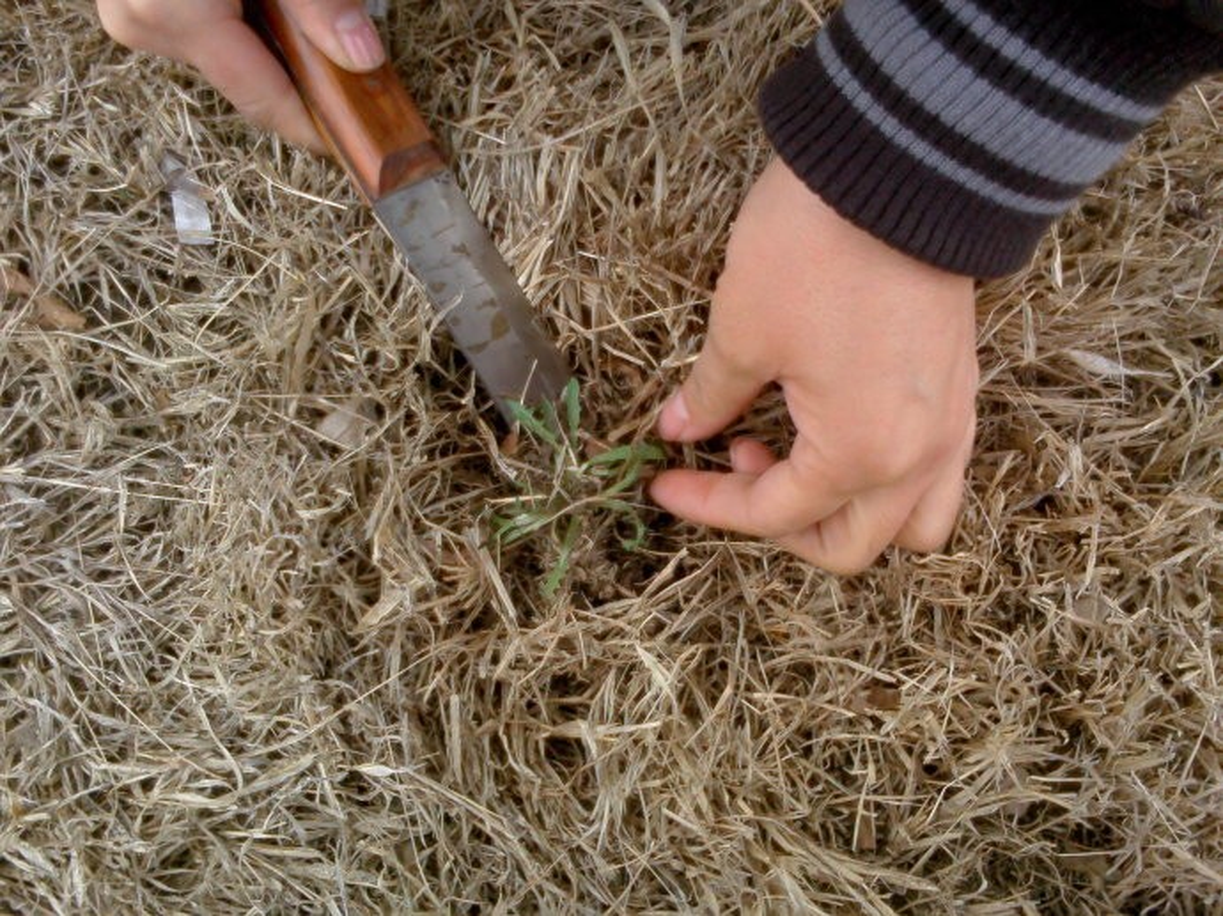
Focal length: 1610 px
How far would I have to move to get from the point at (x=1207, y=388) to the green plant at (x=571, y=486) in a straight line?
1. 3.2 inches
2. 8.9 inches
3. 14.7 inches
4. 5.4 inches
2
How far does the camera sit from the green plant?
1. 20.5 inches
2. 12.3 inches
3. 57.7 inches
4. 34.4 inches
1
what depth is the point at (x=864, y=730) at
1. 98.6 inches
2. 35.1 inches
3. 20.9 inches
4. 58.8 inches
3
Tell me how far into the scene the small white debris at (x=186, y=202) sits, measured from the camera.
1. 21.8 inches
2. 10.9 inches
1
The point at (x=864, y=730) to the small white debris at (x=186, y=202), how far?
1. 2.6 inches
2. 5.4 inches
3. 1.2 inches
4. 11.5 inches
4
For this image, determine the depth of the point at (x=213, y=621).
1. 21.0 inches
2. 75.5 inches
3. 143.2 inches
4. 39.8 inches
1
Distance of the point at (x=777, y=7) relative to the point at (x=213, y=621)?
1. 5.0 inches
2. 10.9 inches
2
